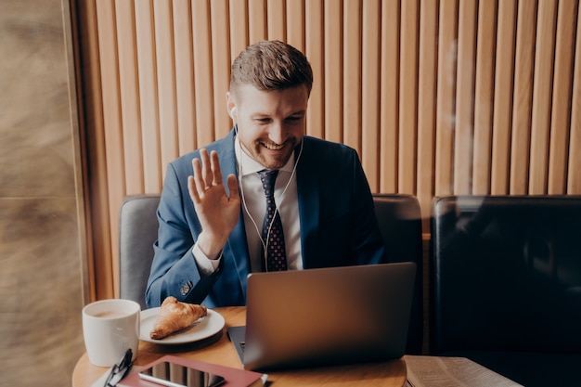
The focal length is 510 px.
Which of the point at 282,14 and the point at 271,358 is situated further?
the point at 282,14

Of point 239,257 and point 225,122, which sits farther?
point 225,122

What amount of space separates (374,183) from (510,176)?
1.87 feet

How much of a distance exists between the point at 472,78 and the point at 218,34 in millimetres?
1057

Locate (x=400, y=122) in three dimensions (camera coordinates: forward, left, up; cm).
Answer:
(212, -46, 29)

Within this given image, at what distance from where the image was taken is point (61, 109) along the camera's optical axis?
6.78 feet

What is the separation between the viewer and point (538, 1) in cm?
205

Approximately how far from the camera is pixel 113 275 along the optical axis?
2.23 metres

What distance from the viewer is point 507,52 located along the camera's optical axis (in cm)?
206

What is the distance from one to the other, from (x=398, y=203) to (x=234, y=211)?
0.76 meters

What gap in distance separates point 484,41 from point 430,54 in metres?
0.22

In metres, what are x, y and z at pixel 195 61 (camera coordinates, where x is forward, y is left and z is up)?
(2.11, 0.39, 0.55)

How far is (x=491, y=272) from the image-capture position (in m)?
1.88

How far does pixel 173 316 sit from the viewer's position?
114cm

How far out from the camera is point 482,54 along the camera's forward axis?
207cm

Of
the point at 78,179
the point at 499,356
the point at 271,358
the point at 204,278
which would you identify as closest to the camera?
the point at 271,358

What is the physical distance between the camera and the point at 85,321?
1.00m

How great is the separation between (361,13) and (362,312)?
1.47 m

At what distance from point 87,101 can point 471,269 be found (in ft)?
5.50

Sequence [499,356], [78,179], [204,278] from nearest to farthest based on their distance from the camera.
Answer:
[204,278] < [499,356] < [78,179]

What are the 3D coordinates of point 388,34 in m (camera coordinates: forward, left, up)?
(2.07, -0.40, 0.64)

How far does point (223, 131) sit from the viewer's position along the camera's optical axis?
2.14 metres

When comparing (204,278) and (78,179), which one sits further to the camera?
(78,179)
